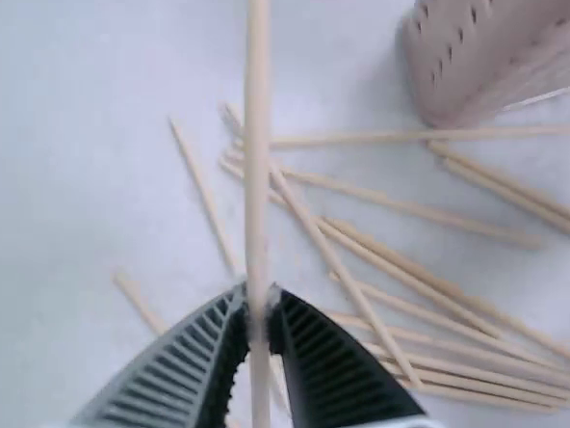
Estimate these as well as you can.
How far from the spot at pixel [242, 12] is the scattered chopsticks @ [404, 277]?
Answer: Just about 170 mm.
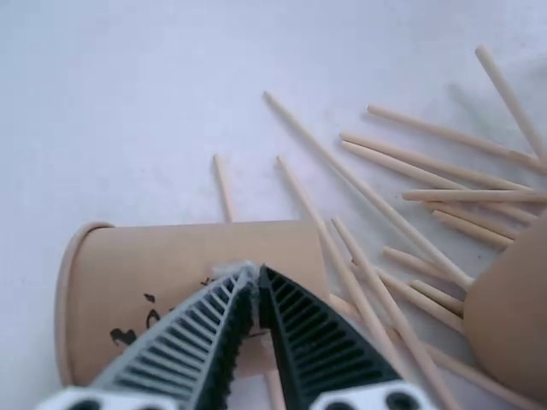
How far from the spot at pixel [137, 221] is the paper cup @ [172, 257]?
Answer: Just about 73 mm.
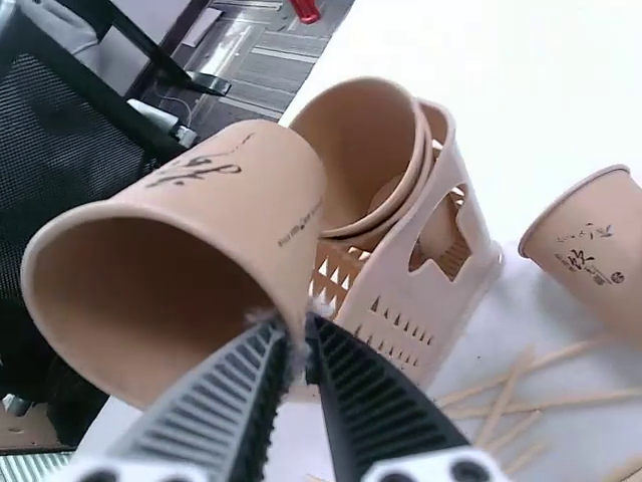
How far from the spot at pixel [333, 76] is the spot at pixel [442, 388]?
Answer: Just about 255 mm.
